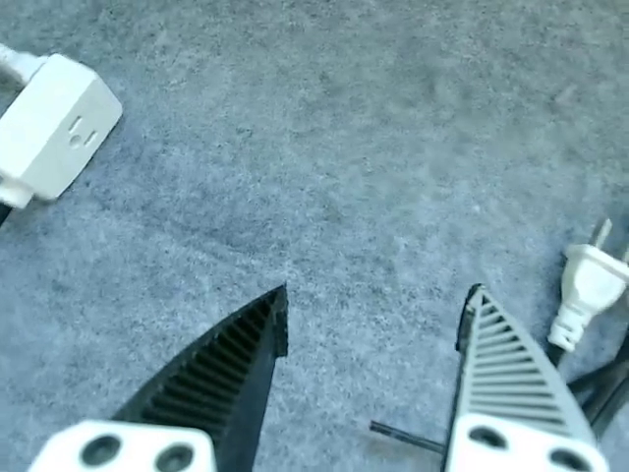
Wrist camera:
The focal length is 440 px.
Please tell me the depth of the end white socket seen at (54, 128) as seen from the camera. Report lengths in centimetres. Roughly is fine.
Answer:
16
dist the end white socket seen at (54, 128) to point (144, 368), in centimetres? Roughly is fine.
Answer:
9
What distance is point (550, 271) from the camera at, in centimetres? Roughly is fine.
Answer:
18
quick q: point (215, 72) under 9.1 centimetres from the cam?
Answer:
no
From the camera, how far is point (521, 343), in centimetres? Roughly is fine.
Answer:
10
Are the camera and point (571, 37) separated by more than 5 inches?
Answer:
yes
